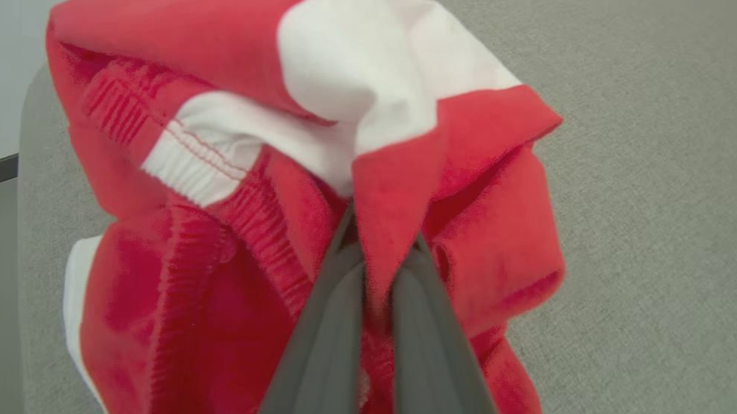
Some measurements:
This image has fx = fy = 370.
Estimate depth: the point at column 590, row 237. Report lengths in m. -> 0.213
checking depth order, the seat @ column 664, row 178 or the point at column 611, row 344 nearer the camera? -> point at column 611, row 344
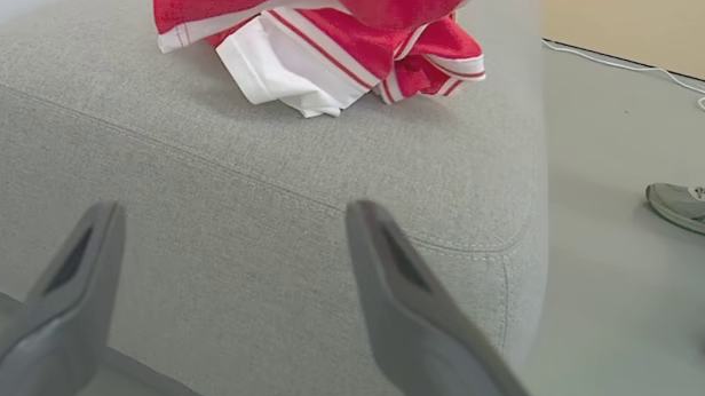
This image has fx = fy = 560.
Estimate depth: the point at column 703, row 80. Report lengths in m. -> 1.804
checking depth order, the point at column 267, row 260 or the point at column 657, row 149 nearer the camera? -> point at column 267, row 260
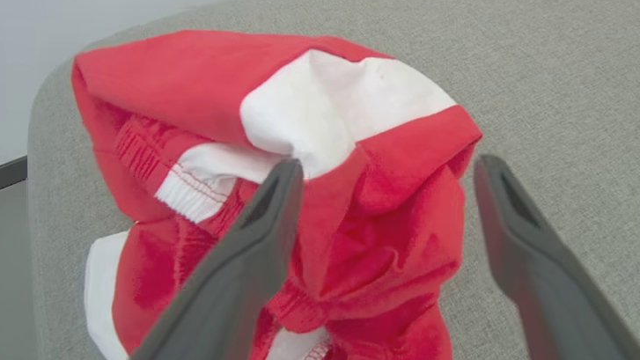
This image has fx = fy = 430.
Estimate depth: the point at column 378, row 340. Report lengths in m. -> 0.140
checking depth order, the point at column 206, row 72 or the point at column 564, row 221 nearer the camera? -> point at column 206, row 72
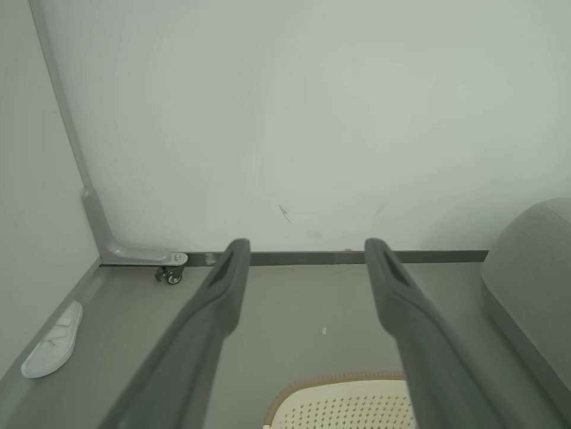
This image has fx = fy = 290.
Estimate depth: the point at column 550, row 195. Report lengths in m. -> 0.710
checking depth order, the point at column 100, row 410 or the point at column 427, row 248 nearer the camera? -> point at column 100, row 410
